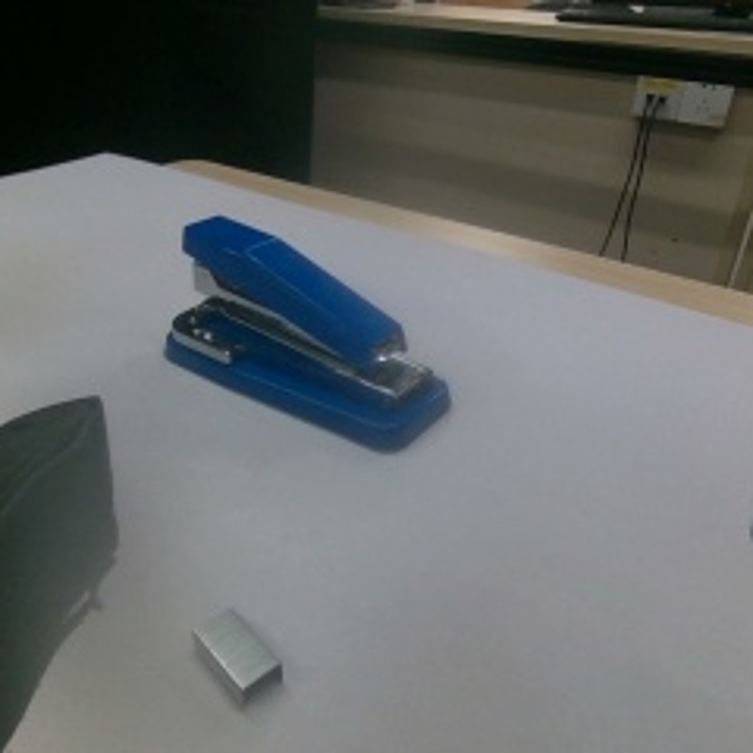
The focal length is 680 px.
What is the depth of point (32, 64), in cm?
87.0
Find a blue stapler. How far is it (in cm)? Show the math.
Pixel: (283, 337)
Edge pixels: (275, 406), (335, 278)
Apparent span = √((335 − 275)² + (406 − 278)²) = 141 px
Physical span ≈ 5.9 cm
Depth = focal length × physical span ÷ apparent span = 680 × 5.9 ÷ 141 = 28.5 cm
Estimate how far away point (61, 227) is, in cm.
47.0
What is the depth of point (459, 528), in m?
0.229
